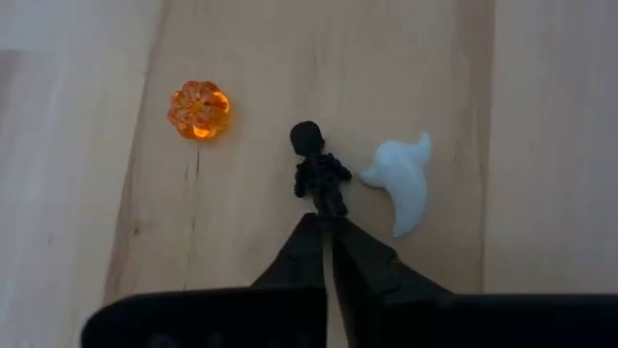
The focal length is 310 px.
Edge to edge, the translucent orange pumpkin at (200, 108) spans 2.3 centimetres.
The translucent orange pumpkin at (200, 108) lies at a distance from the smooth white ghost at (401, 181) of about 7.8 centimetres.
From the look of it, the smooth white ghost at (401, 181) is 10.9 centimetres from the camera.
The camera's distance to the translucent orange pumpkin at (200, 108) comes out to 11.8 centimetres.
